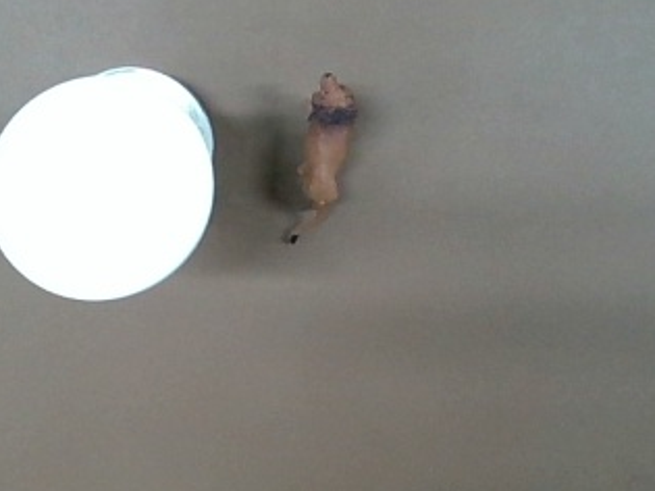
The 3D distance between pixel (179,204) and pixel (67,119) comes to 7 cm.
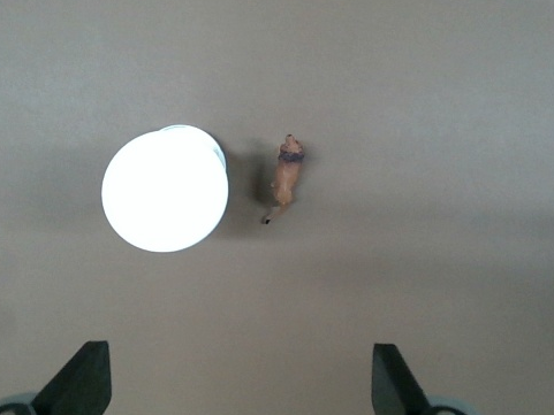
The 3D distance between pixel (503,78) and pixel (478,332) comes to 39 cm.
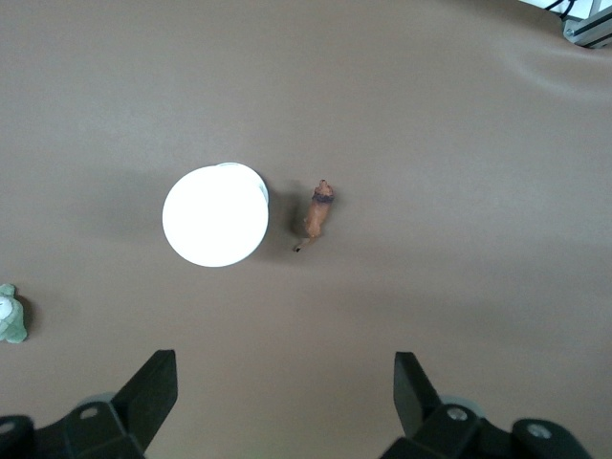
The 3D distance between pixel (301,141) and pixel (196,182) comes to 26 cm.
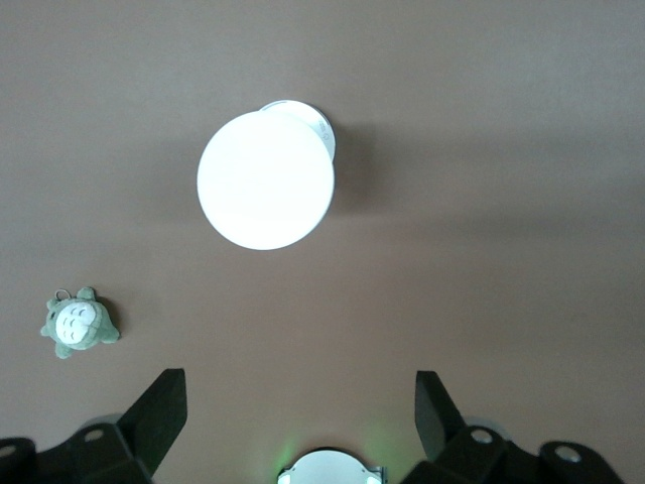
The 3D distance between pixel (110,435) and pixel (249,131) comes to 26 cm.
